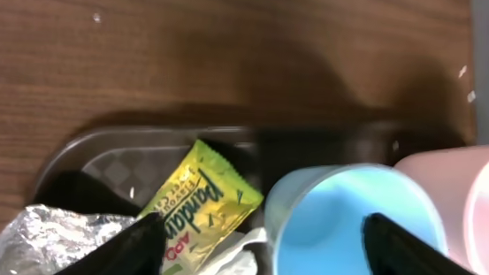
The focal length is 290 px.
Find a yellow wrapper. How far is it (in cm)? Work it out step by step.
Pixel: (202, 208)
Edges: (159, 189), (217, 245)
Size in the image = sqrt((217 - 159)**2 + (245 - 189)**2) = 81 px
Real size ~ 5.0 cm
Depth = focal length * real size / size in the image = 290 * 5.0 / 81 = 17.9 cm
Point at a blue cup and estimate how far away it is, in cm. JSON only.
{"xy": [353, 227], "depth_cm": 17.4}
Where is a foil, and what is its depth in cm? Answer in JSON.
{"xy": [53, 241], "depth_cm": 14.9}
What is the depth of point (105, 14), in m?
0.183
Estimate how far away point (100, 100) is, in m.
0.180
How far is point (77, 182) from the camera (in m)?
0.171
